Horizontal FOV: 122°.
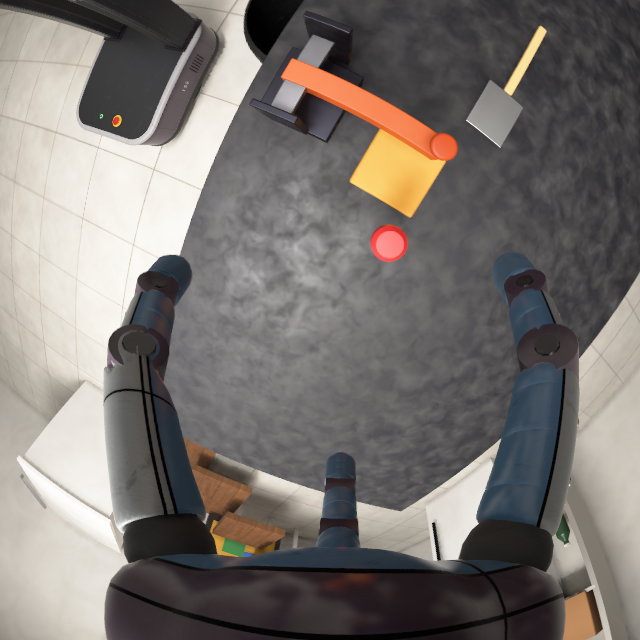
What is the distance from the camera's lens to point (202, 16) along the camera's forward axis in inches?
29.64

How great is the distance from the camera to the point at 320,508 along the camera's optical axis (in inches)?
92.00

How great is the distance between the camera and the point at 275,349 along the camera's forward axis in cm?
62.0

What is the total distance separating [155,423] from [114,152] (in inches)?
63.83

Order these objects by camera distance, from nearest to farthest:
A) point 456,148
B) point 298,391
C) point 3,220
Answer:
point 456,148
point 298,391
point 3,220

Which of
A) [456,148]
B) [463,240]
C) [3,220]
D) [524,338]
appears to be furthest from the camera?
[3,220]

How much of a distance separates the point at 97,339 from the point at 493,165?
2168 mm

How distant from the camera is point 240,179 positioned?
461mm

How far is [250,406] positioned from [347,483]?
60.5cm

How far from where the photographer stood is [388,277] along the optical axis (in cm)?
52.8

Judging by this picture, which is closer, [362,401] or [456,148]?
[456,148]

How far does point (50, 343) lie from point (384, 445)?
8.112ft

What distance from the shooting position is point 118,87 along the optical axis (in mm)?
719

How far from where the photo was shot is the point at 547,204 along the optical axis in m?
0.427

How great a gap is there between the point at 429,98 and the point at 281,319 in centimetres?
48.5

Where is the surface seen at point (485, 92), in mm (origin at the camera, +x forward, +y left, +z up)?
(344, -273, 375)

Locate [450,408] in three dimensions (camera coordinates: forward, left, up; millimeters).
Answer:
(672, -321, -217)

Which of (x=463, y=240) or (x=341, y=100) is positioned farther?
(x=463, y=240)

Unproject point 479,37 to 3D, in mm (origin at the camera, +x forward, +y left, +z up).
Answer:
(298, -271, 480)

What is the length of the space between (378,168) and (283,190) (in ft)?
0.524

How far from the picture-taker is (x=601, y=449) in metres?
1.466

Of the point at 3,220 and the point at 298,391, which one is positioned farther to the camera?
the point at 3,220

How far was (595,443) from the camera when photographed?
5.072 feet
